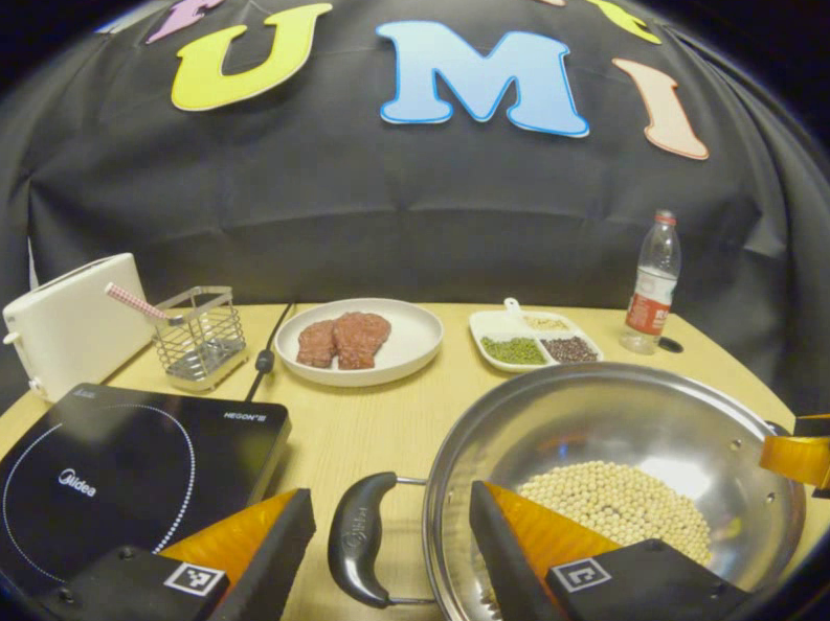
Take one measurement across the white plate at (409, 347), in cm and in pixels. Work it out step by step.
Actual size ≈ 22.9 cm
Edges: (274, 342), (439, 342)
Size in the image = 439 − 274 = 165 px
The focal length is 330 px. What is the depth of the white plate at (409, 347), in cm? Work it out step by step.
Depth = focal length × actual size / size in the image = 330 × 22.9 / 165 = 45.8 cm
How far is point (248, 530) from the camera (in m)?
0.107
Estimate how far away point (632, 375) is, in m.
0.233
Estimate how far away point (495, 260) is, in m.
0.572
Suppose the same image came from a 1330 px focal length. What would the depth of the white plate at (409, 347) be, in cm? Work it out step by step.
Depth = focal length × actual size / size in the image = 1330 × 22.9 / 165 = 184.6 cm
